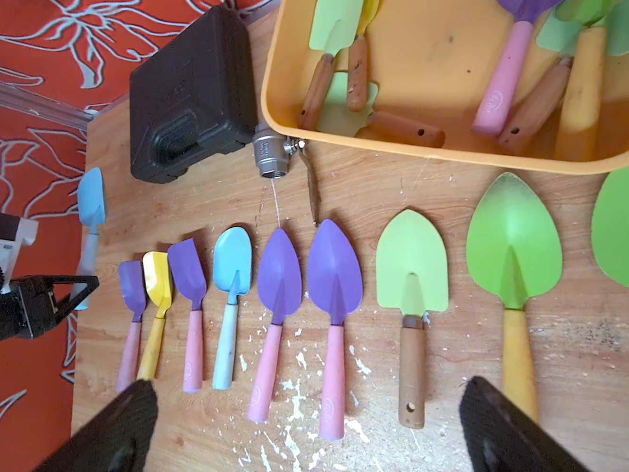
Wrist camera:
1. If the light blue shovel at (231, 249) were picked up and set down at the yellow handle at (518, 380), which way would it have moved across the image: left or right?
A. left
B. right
B
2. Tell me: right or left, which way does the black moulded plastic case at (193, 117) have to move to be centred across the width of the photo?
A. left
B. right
B
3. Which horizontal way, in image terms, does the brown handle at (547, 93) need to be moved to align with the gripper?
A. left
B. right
A
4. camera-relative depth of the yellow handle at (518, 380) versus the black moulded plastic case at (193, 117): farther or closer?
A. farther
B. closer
B
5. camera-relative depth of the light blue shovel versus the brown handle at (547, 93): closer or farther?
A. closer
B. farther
B
